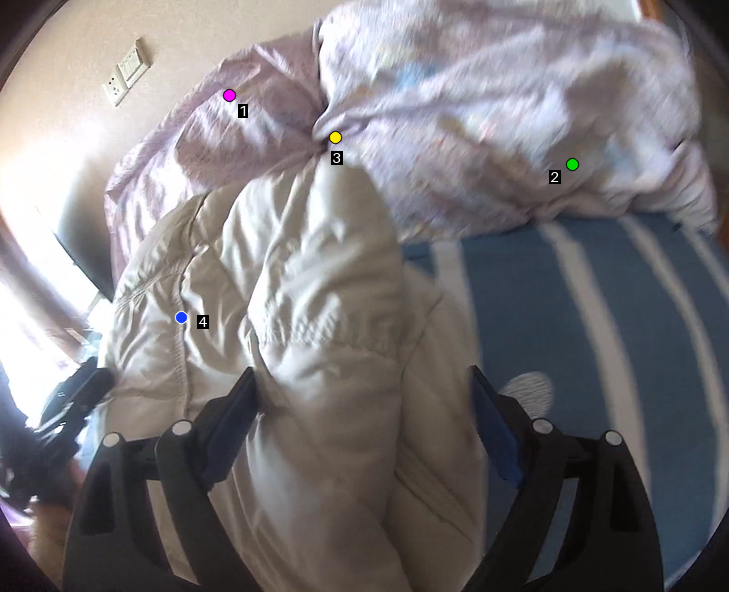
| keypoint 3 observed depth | 308 mm. |
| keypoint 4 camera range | 154 mm. |
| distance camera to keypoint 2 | 231 mm. |
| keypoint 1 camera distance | 283 mm. |
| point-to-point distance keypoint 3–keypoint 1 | 176 mm. |
